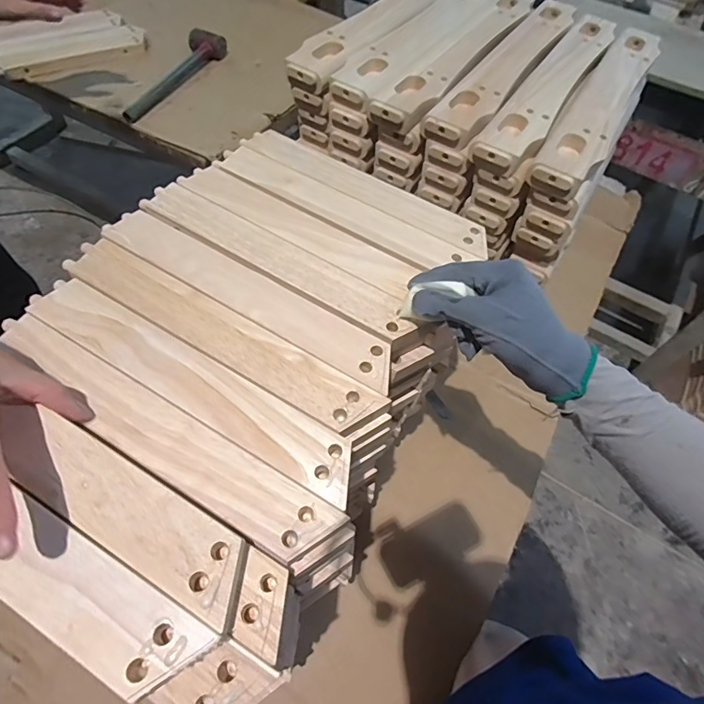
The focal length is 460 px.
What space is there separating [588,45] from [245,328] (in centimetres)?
78.5

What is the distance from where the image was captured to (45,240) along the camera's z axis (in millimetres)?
1873

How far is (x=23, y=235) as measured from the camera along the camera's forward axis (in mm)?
1896

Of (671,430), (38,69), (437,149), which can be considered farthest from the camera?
(38,69)

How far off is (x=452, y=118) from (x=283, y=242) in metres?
0.321

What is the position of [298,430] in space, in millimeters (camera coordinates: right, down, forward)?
(-38, 56, 325)

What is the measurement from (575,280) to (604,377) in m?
0.655

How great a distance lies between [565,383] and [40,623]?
13.42 inches

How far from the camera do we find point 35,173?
7.121ft

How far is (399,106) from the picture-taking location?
59.5cm

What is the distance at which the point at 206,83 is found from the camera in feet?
3.234

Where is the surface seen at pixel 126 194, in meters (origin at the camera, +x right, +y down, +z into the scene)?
(-0.997, -0.697, 2.017)

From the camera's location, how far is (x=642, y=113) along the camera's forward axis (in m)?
1.093

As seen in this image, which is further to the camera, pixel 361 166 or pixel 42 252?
pixel 42 252

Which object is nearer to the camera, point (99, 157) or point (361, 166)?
point (361, 166)

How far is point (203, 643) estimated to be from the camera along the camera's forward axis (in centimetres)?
23.5

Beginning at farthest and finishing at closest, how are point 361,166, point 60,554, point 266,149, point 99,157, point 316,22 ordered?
point 99,157 > point 316,22 > point 361,166 > point 266,149 > point 60,554

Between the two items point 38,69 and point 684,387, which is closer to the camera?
point 38,69

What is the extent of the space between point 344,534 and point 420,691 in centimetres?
33.2

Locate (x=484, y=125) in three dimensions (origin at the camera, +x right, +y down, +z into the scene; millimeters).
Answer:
(177, -303, 607)

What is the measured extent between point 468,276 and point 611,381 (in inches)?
4.83

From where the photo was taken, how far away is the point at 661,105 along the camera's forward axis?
1.044 m

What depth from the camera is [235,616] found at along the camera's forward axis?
26.1 centimetres
